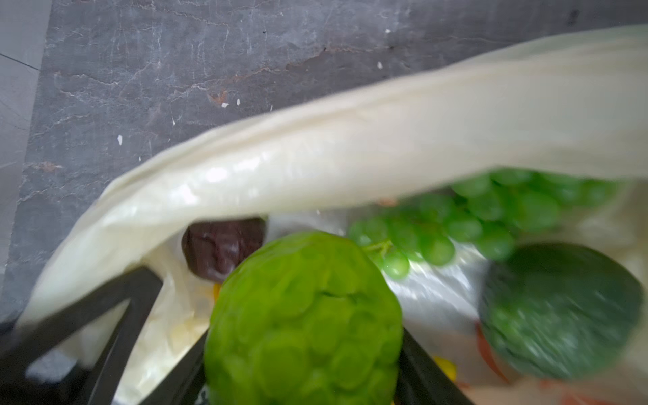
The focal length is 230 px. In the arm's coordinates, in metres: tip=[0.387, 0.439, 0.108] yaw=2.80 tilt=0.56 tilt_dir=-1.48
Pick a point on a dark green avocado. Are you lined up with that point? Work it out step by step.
Dark green avocado: pixel (561, 313)
Where the gripper would land: (307, 332)
Error right in the image ≈ 0.112 m
Error up in the image ≈ 0.003 m
Image right, in the arm's axes = (cos(yaw), sin(yaw)) = (cos(2.80), sin(2.80)) = (-0.942, 0.335)
Image up, in the arm's axes = (-sin(yaw), cos(yaw)) = (-0.335, -0.942)
Move = error right × image right + error up × image up = 0.112 × (-0.942, 0.335) + 0.003 × (-0.335, -0.942) = (-0.107, 0.035) m
Goal = tip + move = (0.387, 0.439) + (-0.107, 0.035) = (0.280, 0.474) m
Distance to move = √((-0.107)² + 0.035²) = 0.113 m
Lined up (within 0.02 m)? 0.113 ≥ 0.02, so no
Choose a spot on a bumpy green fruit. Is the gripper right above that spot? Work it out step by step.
Bumpy green fruit: pixel (304, 323)
Where the gripper would land: (307, 332)
Error right in the image ≈ 0.008 m
Error up in the image ≈ 0.018 m
Image right, in the arm's axes = (cos(yaw), sin(yaw)) = (cos(2.80), sin(2.80)) = (-0.942, 0.335)
Image up, in the arm's axes = (-sin(yaw), cos(yaw)) = (-0.335, -0.942)
Move = error right × image right + error up × image up = 0.008 × (-0.942, 0.335) + 0.018 × (-0.335, -0.942) = (-0.014, -0.014) m
Goal = tip + move = (0.387, 0.439) + (-0.014, -0.014) = (0.373, 0.425) m
Distance to move = √((-0.014)² + (-0.014)²) = 0.01980 m
Lined up (within 0.02 m)? 0.01980 < 0.02, so yes
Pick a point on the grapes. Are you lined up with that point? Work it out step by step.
Grapes: pixel (470, 220)
Where the gripper would land: (307, 332)
Error right in the image ≈ 0.083 m
Error up in the image ≈ 0.042 m
Image right, in the arm's axes = (cos(yaw), sin(yaw)) = (cos(2.80), sin(2.80)) = (-0.942, 0.335)
Image up, in the arm's axes = (-sin(yaw), cos(yaw)) = (-0.335, -0.942)
Move = error right × image right + error up × image up = 0.083 × (-0.942, 0.335) + 0.042 × (-0.335, -0.942) = (-0.092, -0.012) m
Goal = tip + move = (0.387, 0.439) + (-0.092, -0.012) = (0.295, 0.427) m
Distance to move = √((-0.092)² + (-0.012)²) = 0.093 m
Lined up (within 0.02 m)? 0.093 ≥ 0.02, so no
